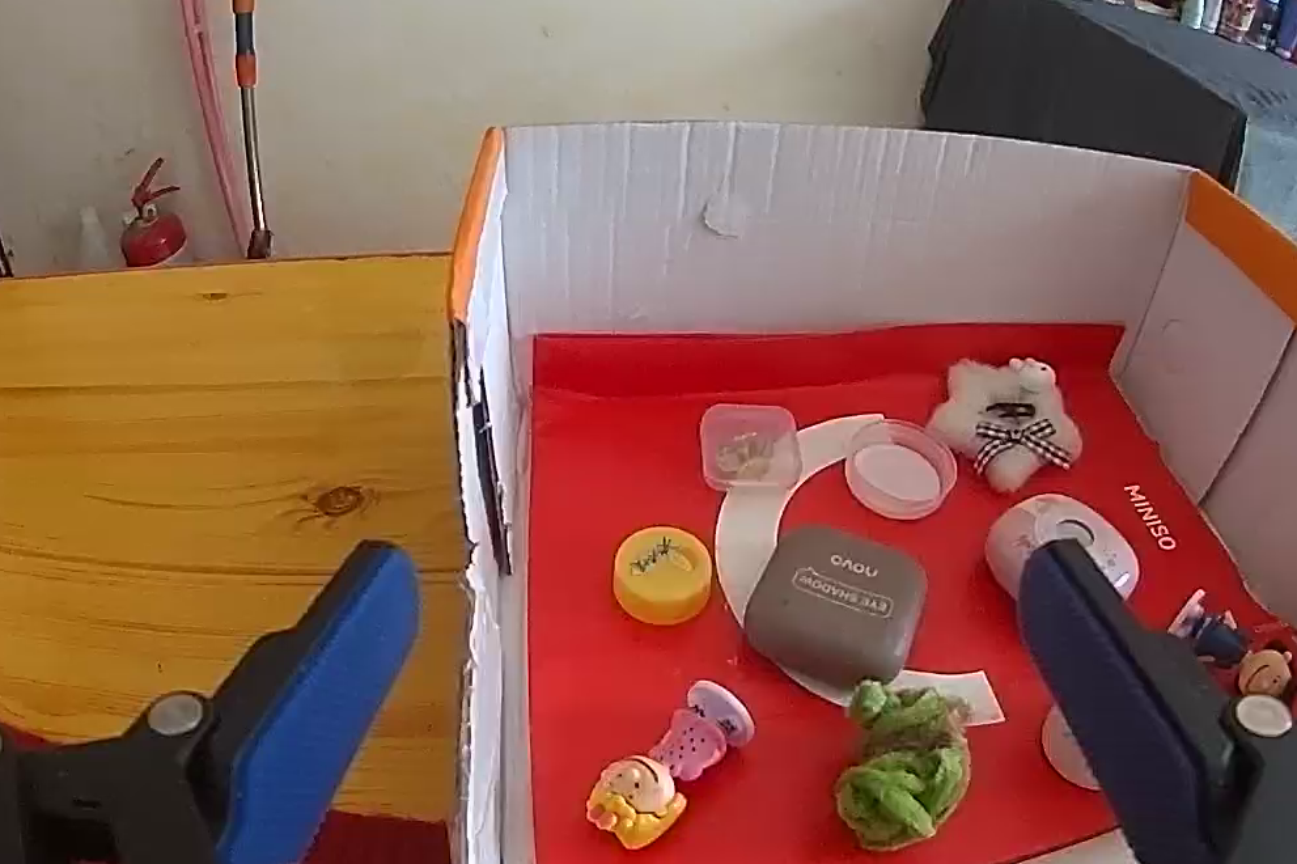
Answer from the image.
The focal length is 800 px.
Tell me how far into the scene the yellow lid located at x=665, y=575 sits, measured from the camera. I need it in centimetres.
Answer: 22.6
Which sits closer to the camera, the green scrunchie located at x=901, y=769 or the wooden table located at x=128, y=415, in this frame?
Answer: green scrunchie
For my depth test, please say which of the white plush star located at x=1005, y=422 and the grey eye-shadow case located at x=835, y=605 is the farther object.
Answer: white plush star
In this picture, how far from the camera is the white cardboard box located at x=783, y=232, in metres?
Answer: 0.284
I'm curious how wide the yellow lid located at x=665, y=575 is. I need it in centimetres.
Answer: 2.9
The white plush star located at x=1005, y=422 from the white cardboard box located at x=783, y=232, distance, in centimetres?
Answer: 11.2
